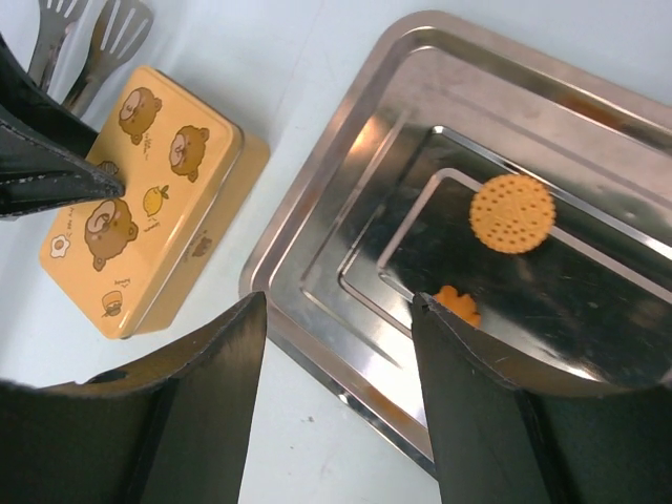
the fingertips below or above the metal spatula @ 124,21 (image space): below
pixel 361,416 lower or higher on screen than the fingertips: lower
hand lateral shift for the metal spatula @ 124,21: 8.0 in to the left
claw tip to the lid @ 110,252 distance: 9.5 in
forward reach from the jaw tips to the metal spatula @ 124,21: 13.1 in
